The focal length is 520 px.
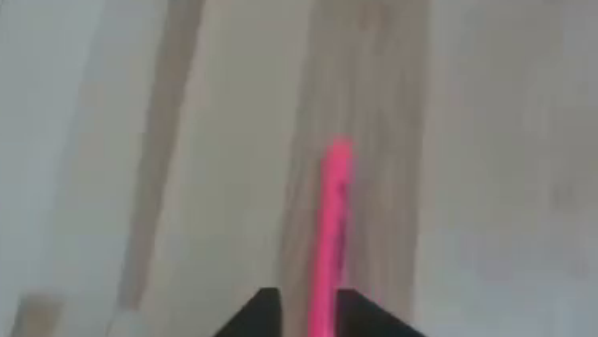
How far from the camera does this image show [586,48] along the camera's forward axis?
20.7 cm

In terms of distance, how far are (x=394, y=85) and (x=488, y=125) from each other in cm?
3.7

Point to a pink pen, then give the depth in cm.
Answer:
(316, 304), 16.9 cm

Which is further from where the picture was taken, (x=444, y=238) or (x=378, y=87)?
(x=378, y=87)

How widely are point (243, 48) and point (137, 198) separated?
73mm

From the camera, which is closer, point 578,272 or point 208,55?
point 578,272

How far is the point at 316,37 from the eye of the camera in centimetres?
21.2

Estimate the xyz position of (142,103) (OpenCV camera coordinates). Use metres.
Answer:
(-0.061, -0.025, 0.201)

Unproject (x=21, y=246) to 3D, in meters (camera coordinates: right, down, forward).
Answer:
(-0.100, 0.028, 0.178)

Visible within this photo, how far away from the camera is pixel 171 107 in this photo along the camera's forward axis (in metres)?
0.200

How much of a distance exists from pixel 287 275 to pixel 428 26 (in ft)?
0.369

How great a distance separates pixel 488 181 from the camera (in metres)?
0.186

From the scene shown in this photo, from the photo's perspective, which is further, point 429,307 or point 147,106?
point 147,106

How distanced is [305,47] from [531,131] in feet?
0.292

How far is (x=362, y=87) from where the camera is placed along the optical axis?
20.2 centimetres

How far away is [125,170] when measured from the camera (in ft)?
0.624

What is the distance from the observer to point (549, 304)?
0.169 metres

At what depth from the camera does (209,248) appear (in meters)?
0.178
